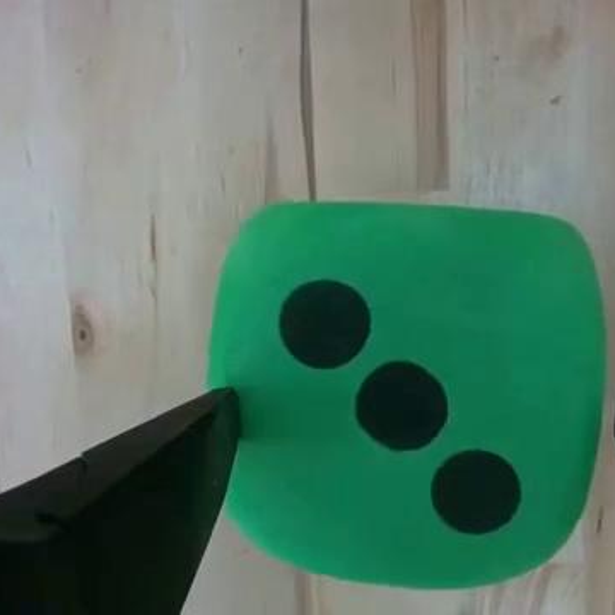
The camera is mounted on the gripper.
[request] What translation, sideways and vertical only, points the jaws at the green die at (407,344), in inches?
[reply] Left 0.2 inches / up 0.5 inches.
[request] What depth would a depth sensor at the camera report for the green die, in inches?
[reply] 4.2 inches.
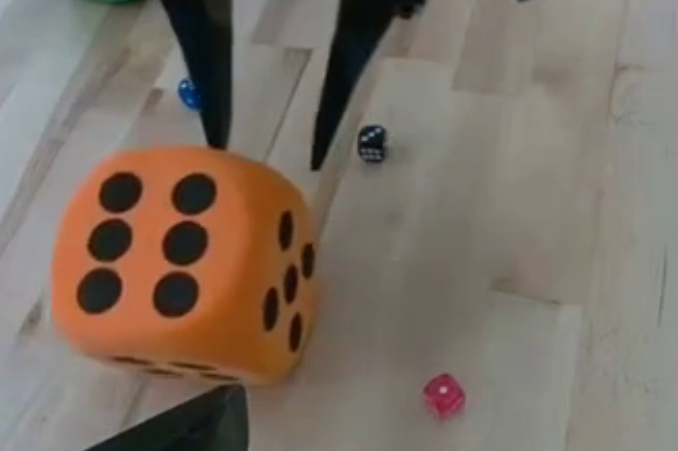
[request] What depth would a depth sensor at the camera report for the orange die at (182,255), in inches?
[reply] 9.2 inches.
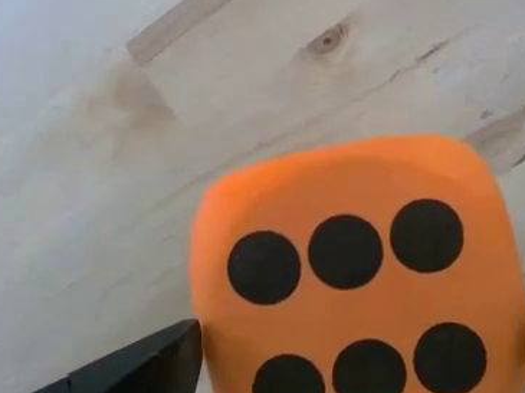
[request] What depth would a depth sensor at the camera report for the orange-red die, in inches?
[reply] 4.1 inches.
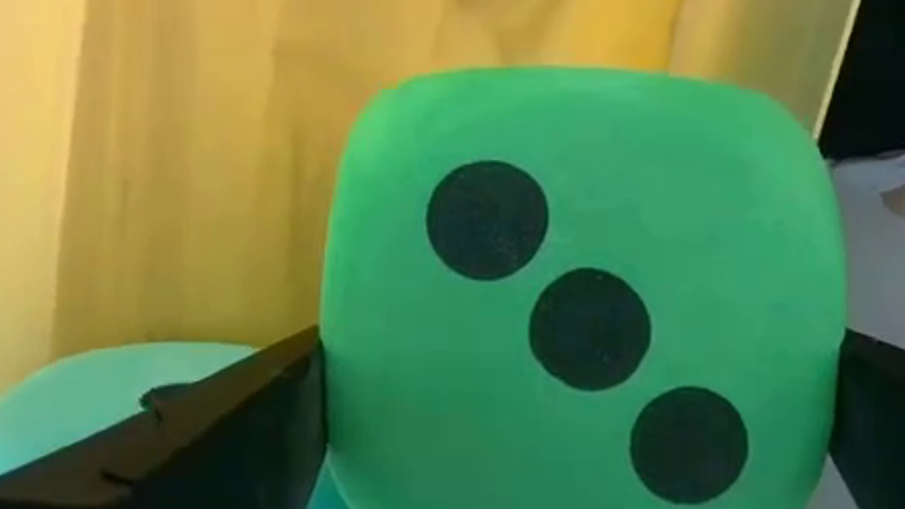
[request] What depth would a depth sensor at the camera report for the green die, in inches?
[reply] 3.7 inches.
